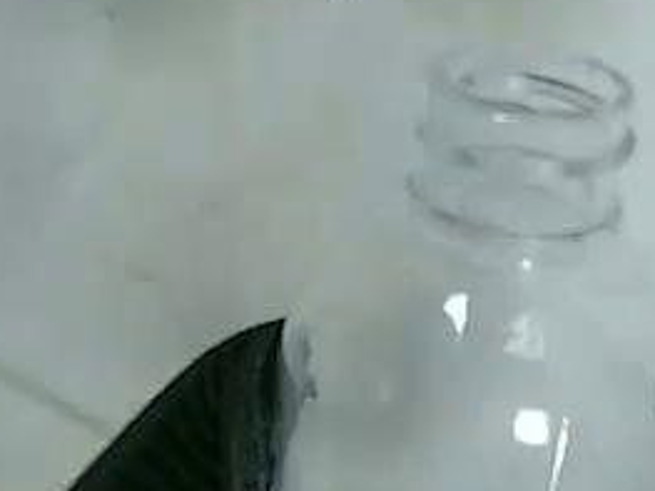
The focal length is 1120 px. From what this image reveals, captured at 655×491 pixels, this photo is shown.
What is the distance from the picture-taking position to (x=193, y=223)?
7.17 inches

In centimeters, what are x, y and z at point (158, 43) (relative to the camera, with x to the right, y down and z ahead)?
(-2.4, -2.9, 16.7)

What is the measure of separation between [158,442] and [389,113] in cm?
6.8

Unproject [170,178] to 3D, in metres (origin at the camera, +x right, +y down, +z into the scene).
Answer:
(-0.024, -0.010, 0.179)

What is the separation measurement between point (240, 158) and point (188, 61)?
1.6cm

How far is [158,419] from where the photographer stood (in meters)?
0.114

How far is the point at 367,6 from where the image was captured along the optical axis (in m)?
0.155

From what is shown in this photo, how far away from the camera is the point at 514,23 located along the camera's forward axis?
15.1cm

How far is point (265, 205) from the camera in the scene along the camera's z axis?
0.177 m

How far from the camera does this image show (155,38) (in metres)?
0.167

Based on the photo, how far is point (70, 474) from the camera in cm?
21.9

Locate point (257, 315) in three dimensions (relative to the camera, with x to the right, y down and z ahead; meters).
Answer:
(-0.011, 0.011, 0.188)

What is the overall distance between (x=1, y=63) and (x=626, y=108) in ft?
0.302

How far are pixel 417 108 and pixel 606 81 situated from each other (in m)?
0.027

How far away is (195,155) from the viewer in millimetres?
175

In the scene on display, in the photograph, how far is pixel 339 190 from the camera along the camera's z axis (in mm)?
172

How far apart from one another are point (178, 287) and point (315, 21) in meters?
0.054

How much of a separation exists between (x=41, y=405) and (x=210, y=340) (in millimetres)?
37
